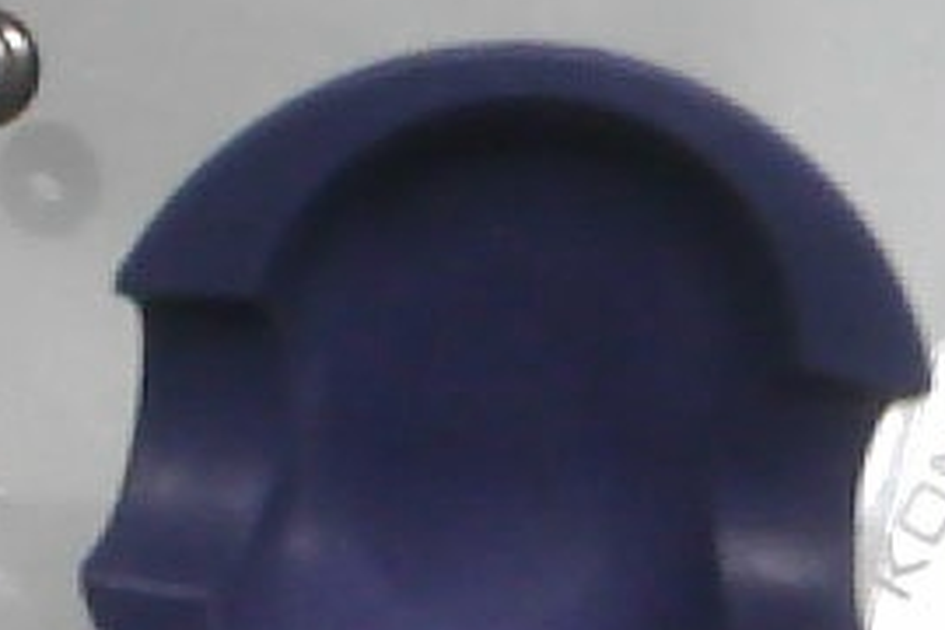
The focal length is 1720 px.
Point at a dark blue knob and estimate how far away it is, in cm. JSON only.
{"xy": [530, 351], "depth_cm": 12.1}
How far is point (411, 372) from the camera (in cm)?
12.1
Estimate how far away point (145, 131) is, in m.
0.165
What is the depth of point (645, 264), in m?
0.119
